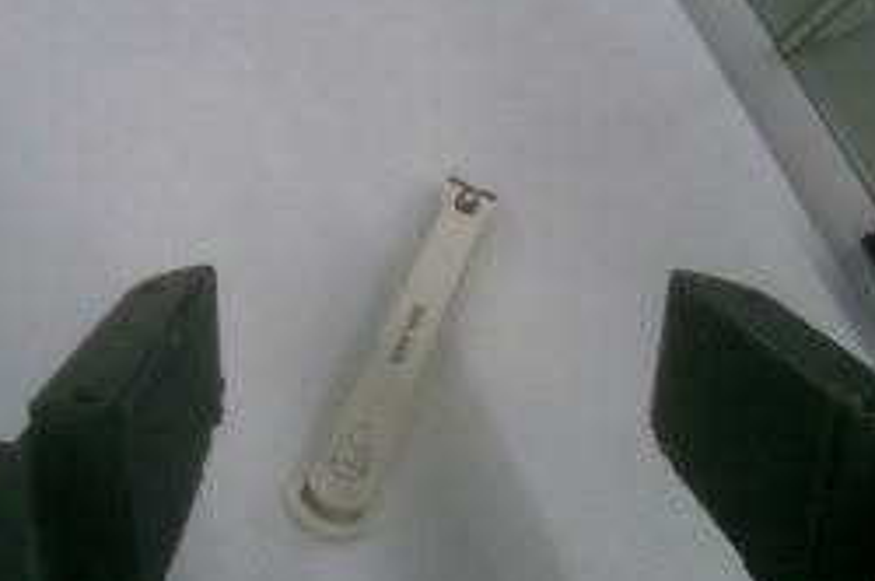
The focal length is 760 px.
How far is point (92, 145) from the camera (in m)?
0.158
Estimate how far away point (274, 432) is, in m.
0.145
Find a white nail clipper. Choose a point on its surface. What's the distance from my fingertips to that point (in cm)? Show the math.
Where the fingertips would meet: at (429, 310), depth ≈ 11.2 cm
White nail clipper: at (337, 491), depth ≈ 13.2 cm
Forward = object depth − fingertip depth = 13.2 − 11.2 = 2.0 cm
Right of the fingertips ≈ -1.4 cm
Down from the fingertips ≈ 3.3 cm
Distance = √(forward² + right² + down²) = √(2.0² + (-1.4)² + 3.3²) = 4.1 cm
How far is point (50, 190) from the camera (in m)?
0.154
